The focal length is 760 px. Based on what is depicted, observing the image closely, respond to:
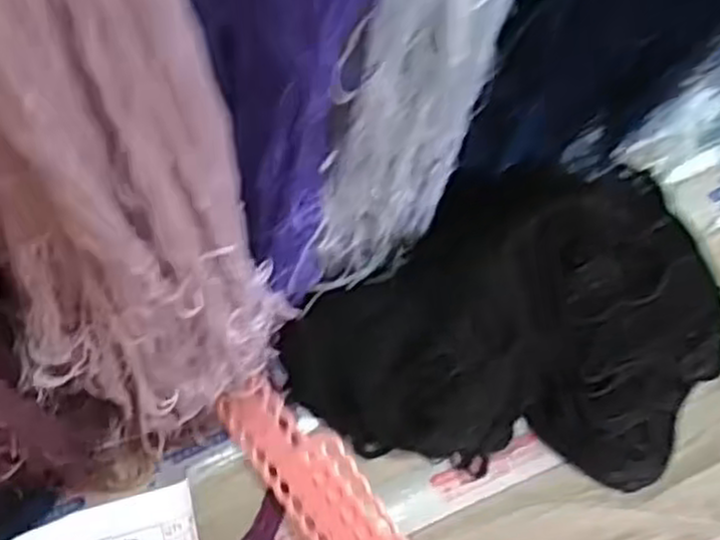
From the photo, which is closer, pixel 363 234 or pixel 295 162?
pixel 295 162

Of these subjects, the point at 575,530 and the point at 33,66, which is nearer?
the point at 33,66

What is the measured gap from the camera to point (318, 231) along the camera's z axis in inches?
18.05

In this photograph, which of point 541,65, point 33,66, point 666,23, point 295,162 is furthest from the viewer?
point 541,65

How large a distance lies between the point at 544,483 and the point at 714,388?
151mm

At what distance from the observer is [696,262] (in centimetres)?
64.9

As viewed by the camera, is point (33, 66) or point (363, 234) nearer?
point (33, 66)

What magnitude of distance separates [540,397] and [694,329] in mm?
124

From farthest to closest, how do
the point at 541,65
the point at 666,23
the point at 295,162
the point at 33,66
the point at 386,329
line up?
1. the point at 386,329
2. the point at 541,65
3. the point at 666,23
4. the point at 295,162
5. the point at 33,66

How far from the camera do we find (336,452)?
523mm

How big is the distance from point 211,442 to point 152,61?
48.2 cm

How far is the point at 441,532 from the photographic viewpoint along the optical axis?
0.60 meters

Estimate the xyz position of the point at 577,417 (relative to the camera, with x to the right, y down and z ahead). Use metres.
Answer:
(0.158, 0.115, 0.621)

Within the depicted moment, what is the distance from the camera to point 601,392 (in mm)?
619

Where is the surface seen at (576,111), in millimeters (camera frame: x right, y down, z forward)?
(120, -90, 499)

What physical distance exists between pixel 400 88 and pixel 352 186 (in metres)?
0.08

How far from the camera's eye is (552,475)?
638 millimetres

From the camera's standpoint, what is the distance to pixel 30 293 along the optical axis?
0.28 meters

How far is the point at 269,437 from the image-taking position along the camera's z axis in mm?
556

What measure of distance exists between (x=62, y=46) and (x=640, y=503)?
23.39 inches

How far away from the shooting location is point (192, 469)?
59.4 cm

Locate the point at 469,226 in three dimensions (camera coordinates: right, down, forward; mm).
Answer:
(74, -29, 603)

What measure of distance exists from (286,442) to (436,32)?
309 millimetres
